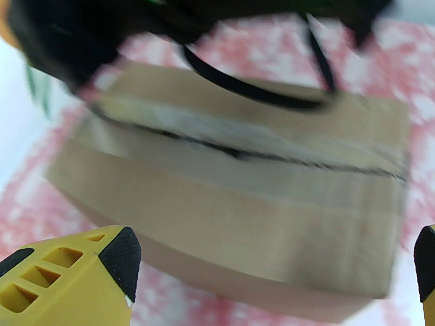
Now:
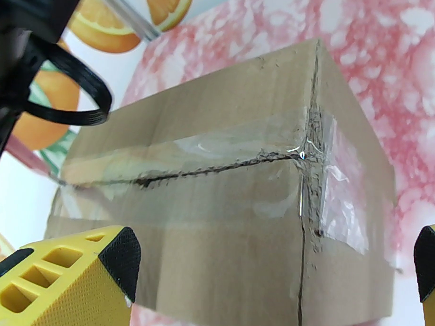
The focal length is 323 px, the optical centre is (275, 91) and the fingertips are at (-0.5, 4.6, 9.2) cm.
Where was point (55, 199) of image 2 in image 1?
[82, 127]
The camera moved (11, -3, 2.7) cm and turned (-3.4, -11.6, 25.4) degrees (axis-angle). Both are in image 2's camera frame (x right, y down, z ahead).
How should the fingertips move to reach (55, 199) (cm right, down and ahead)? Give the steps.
In image 1: (82, 127)
Lens distortion: too large to triangulate
Depth by eye ≈ 21.0 cm
Right of the camera ≈ -18.8 cm
Down from the camera ≈ 9.2 cm
From the fingertips = (right, down, depth) − fingertips = (-18.8, 9.2, 21.0) − (-0.5, 4.6, 9.2) = (-18.3, 4.6, 11.8) cm
Between the fingers? no
